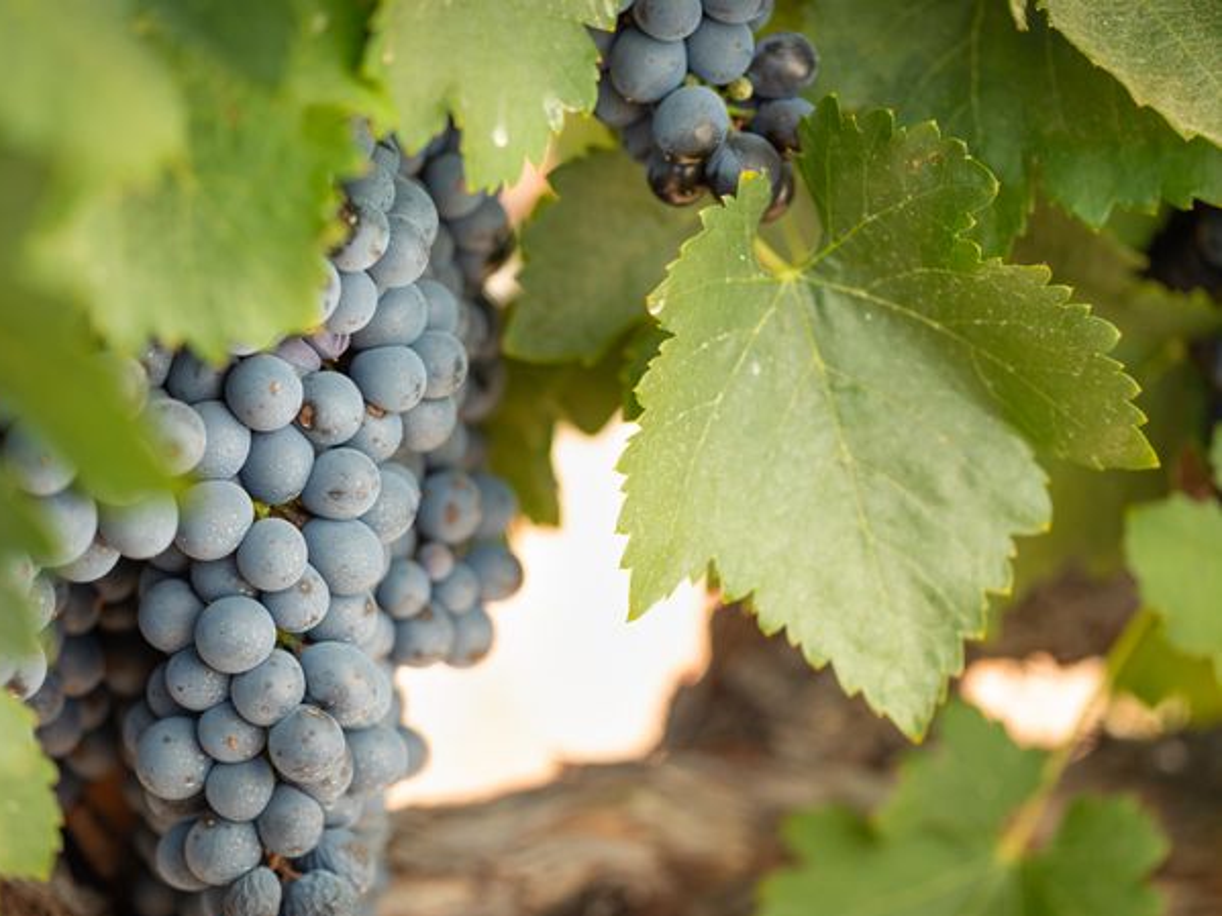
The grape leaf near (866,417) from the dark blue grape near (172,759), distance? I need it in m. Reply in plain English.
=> Straight-line distance, the grape leaf near (866,417) to the dark blue grape near (172,759): 0.125 m.
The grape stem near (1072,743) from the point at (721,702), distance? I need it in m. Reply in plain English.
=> Straight-line distance, the grape stem near (1072,743) to the point at (721,702): 0.127 m.
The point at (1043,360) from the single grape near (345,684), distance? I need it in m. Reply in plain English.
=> Straight-line distance, the point at (1043,360) to the single grape near (345,684): 0.124 m.
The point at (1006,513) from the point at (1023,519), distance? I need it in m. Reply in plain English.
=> Straight-line distance, the point at (1006,513) to the point at (1023,519): 0.003 m.
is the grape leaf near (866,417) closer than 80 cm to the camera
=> Yes
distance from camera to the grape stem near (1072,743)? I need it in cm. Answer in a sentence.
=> Looking through the camera, the grape stem near (1072,743) is about 52.4 cm away.
